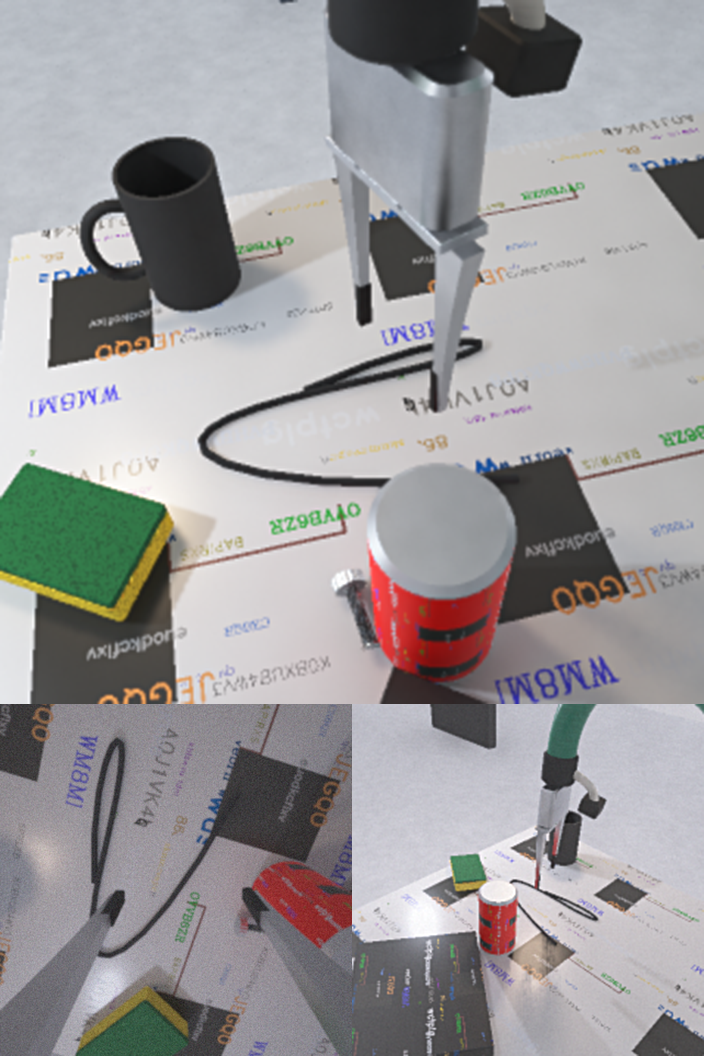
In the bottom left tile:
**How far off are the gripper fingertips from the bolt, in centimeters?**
12.3cm

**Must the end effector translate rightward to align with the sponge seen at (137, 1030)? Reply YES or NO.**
NO

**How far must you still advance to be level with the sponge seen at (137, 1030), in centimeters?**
8.0cm

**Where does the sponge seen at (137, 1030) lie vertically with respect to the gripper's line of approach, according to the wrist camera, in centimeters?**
Down 17.5cm

